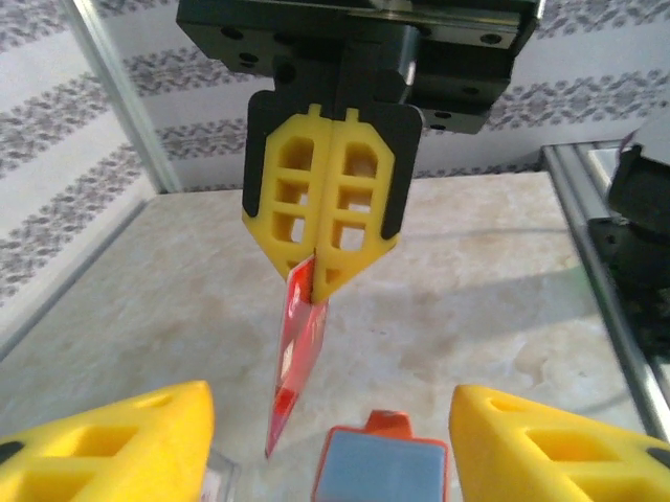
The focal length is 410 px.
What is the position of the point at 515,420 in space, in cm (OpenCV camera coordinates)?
(3.3, 3.0, 7.3)

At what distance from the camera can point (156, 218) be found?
2.445ft

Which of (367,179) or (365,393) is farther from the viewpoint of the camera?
(365,393)

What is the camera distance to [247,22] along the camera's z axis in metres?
0.116

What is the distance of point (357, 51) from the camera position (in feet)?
0.366

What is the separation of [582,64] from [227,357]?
631 millimetres

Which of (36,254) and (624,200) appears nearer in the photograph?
(624,200)

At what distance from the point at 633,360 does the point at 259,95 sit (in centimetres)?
40.7

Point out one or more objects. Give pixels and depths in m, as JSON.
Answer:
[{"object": "red card", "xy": [298, 356], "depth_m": 0.135}]

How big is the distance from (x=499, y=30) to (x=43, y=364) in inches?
23.48

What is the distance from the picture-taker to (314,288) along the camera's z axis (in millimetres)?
138

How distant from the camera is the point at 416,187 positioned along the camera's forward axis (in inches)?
25.86

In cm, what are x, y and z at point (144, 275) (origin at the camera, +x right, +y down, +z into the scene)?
(-27.3, 3.1, 61.2)

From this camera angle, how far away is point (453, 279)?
0.485 metres

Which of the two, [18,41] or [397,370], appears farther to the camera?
[18,41]

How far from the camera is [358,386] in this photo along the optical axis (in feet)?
1.310

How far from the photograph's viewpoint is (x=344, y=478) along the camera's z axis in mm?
326

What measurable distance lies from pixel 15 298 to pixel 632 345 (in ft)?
2.470
